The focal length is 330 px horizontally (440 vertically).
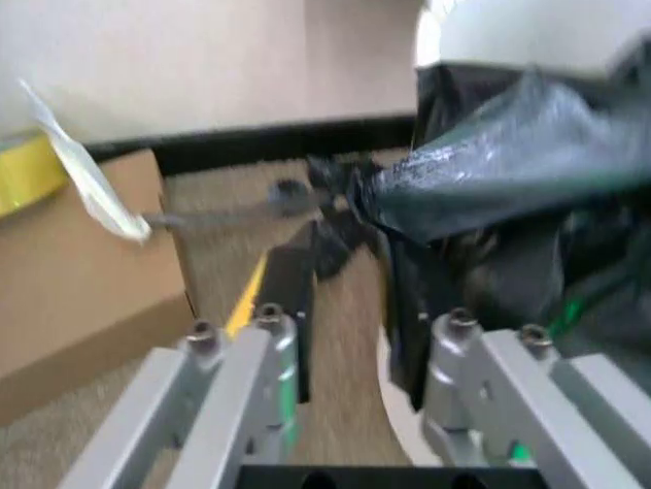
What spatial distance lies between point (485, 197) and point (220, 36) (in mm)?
379

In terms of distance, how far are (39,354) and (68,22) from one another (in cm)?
26.2

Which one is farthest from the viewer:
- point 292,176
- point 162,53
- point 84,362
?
point 292,176

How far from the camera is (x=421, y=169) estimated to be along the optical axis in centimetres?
11.8

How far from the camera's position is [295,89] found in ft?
1.509

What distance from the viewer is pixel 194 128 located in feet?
1.518

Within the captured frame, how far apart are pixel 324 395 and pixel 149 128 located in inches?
13.73

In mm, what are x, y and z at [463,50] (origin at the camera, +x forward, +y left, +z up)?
(240, -100, 105)

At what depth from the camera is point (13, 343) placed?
29.6cm

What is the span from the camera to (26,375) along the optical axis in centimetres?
29.5

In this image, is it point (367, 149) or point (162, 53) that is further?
point (367, 149)

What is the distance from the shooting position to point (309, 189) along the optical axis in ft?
1.644

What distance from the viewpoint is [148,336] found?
349mm

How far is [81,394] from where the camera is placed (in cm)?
33.3

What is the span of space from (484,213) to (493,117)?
0.080ft

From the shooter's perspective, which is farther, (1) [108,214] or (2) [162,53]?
(2) [162,53]

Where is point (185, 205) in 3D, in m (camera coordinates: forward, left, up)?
(0.470, 0.197, 0.041)

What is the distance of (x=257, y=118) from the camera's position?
473 mm

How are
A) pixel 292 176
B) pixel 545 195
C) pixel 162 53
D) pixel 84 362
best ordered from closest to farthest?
1. pixel 545 195
2. pixel 84 362
3. pixel 162 53
4. pixel 292 176

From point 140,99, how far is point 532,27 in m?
0.431

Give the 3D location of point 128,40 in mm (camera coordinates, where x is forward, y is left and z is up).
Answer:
(378, 226, 175)

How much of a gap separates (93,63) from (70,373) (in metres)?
0.262

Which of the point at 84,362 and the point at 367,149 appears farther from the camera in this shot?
the point at 367,149
